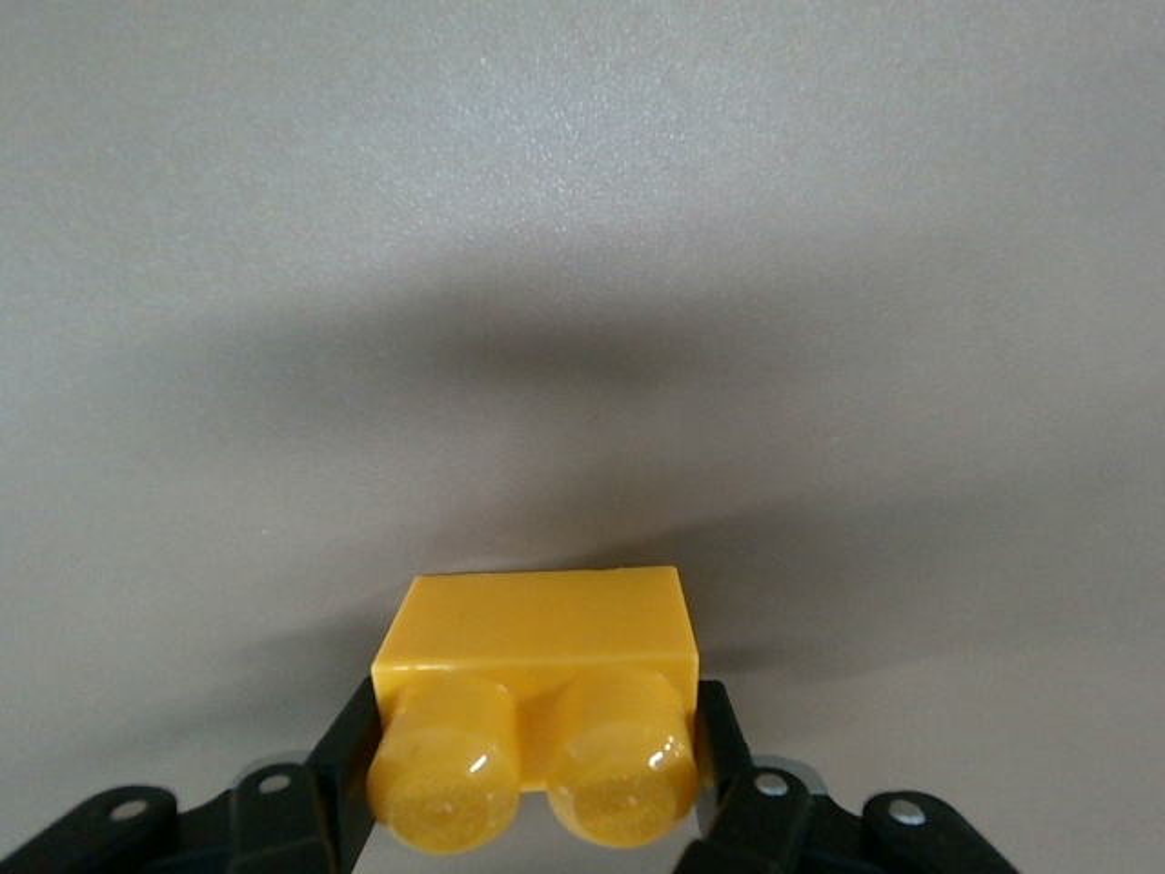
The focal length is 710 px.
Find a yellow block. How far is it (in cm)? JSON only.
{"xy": [548, 681], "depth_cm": 13.4}
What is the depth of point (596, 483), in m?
0.162
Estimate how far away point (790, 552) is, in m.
0.168
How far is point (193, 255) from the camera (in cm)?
14.6
